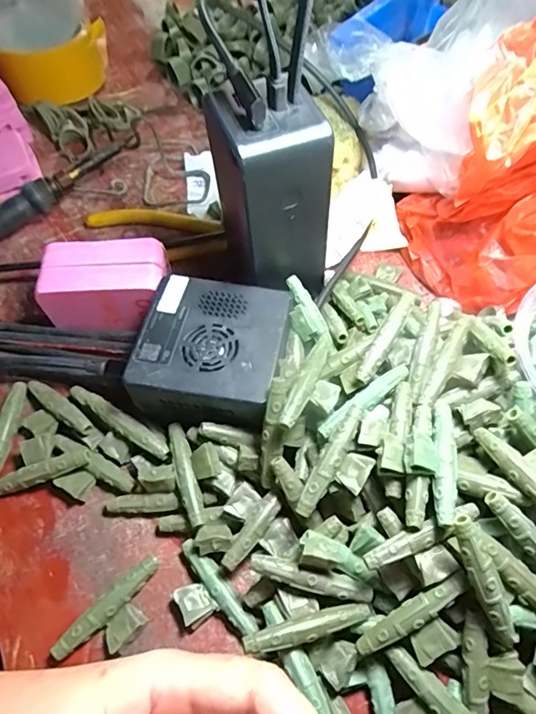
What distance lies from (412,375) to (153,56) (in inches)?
16.29

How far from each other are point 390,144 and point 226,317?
7.84 inches

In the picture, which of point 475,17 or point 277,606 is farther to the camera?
point 475,17

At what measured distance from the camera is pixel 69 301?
0.29m

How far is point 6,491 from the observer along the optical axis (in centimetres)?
26.8

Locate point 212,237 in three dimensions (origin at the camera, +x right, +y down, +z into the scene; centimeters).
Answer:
(-3.7, -8.3, 34.4)

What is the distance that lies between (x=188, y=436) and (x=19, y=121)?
30.6 centimetres

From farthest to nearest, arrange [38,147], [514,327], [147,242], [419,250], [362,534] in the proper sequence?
[38,147], [419,250], [147,242], [514,327], [362,534]

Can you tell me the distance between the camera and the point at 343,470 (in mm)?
224

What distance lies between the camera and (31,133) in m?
0.42

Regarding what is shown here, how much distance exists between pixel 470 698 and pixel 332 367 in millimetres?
158

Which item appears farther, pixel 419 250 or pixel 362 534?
pixel 419 250

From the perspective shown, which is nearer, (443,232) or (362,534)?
(362,534)

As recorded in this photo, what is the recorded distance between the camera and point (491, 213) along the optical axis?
0.31 m

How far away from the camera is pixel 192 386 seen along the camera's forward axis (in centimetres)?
24.8

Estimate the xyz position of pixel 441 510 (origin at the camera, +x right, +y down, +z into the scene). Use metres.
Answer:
(0.073, 0.065, 0.201)

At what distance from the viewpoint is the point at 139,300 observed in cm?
29.5

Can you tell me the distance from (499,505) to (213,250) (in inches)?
9.69

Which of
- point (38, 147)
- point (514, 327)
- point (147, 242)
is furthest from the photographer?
point (38, 147)

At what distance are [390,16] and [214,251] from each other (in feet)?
0.85

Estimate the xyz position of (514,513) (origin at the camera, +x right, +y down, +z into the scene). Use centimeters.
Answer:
(10.4, 6.6, 19.7)

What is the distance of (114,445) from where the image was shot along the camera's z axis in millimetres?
275

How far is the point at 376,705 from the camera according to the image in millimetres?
207
